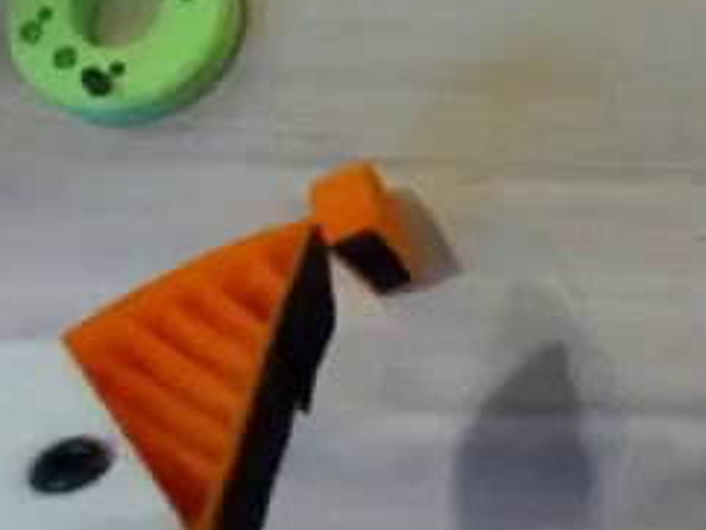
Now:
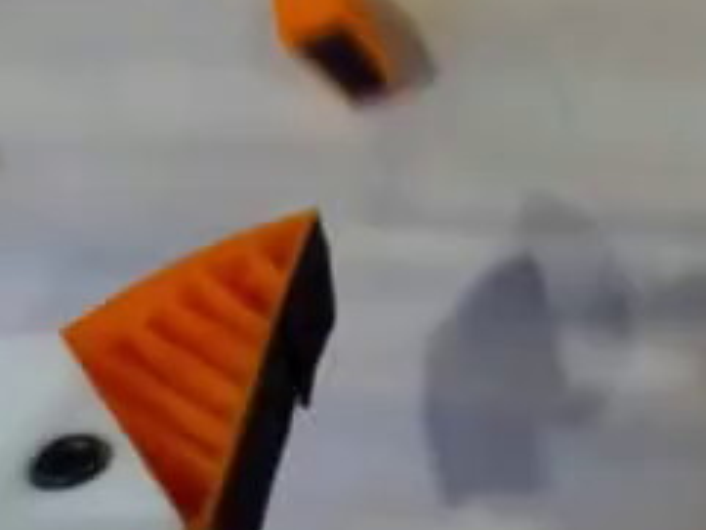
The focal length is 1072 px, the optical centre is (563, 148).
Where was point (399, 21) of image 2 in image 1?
[424, 223]
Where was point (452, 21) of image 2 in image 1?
[474, 227]
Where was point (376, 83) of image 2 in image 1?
[403, 285]
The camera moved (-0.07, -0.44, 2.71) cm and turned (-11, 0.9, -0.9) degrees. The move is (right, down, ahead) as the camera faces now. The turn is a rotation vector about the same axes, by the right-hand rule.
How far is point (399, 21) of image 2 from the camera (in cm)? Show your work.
Match in image 1: (424, 223)
Lens distortion: small
With the camera's turn undone = (424, 223) rotated by (11, -0.9, 0.9) degrees = (406, 14)
Disparity in x = 406 - 399 = 7 px, too small to triangulate
Depth: about 38.5 cm
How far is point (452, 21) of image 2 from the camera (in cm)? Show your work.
Match in image 1: (474, 227)
Lens distortion: small
With the camera's turn undone = (474, 227) rotated by (11, -0.9, 0.9) degrees = (457, 19)
Disparity in x = 457 - 452 = 5 px, too small to triangulate
Depth: about 38.5 cm
